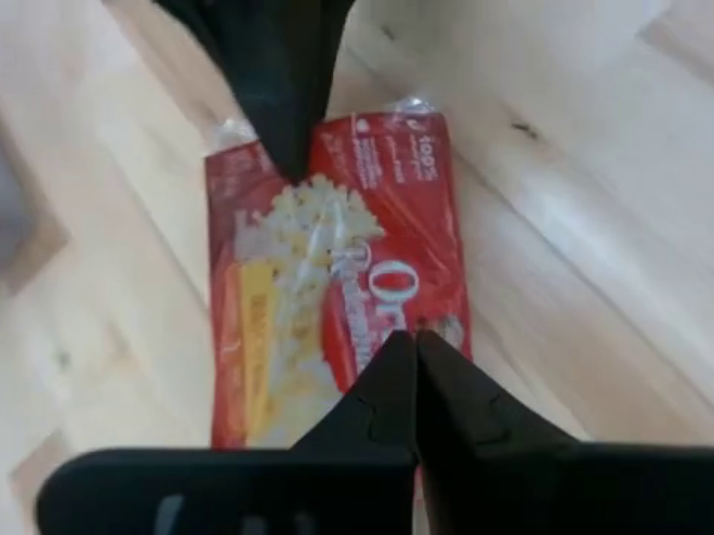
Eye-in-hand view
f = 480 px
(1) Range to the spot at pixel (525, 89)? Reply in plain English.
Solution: 182 millimetres or so.
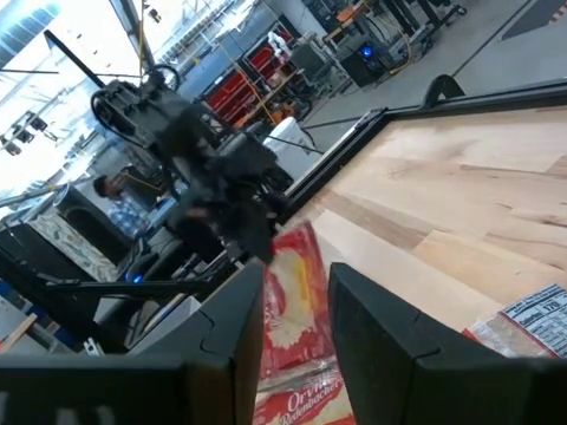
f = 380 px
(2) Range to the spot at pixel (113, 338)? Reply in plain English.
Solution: 959 millimetres or so.
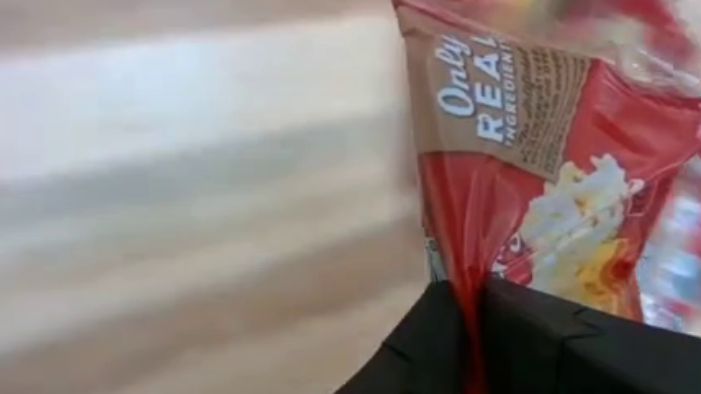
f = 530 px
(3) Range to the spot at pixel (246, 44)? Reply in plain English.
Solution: 233 millimetres or so.
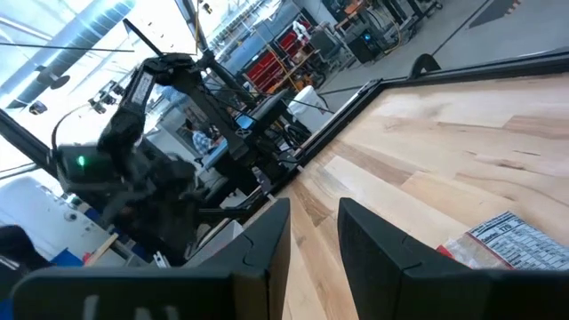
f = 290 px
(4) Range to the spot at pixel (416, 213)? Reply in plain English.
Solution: 374 millimetres or so.
